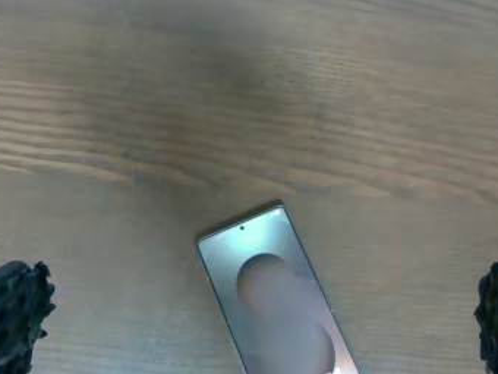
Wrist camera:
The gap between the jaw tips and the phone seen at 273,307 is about 28 centimetres.
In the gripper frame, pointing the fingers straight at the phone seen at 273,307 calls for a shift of 1 centimetre right and 21 centimetres down.
